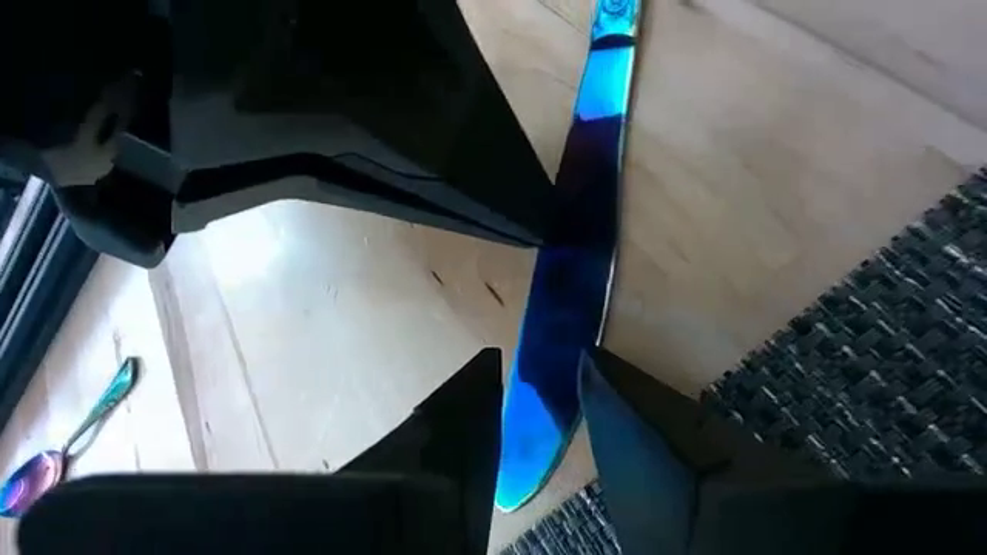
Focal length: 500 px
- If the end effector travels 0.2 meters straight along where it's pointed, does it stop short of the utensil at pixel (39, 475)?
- Nope
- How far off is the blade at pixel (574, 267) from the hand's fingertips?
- 24 millimeters
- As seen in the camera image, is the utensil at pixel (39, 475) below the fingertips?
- Yep
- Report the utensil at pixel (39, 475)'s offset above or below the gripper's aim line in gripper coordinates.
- Down by 149 millimeters
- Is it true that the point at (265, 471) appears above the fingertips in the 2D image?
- Nope
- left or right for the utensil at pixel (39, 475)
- Left
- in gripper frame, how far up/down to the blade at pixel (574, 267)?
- Up by 20 millimeters
